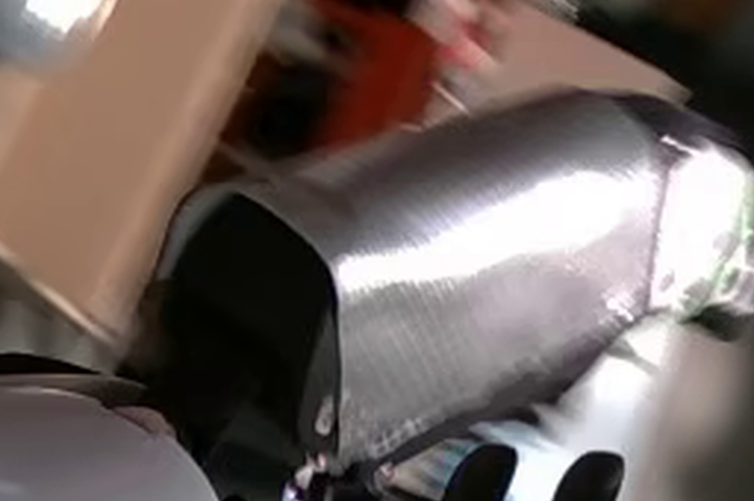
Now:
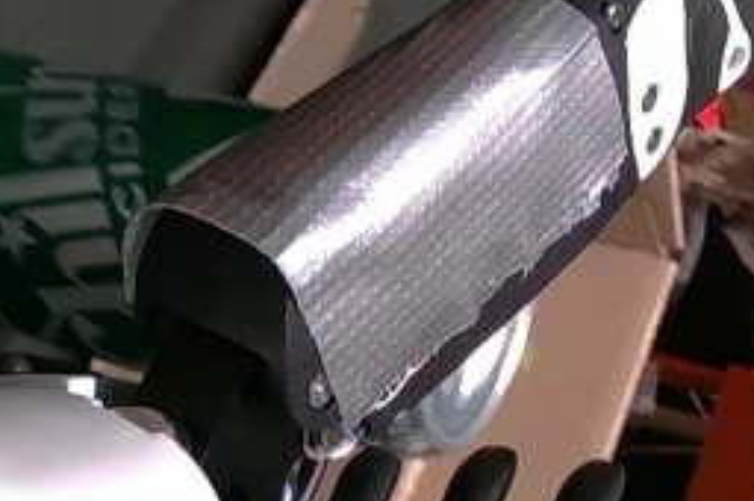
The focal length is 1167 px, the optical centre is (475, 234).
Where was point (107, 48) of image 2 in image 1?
out of view
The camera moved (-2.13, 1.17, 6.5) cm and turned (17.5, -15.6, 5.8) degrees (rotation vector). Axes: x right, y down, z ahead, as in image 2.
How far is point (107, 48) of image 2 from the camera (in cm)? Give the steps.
In image 1: out of view, so can't triangulate
Estimated depth ≈ 28.4 cm
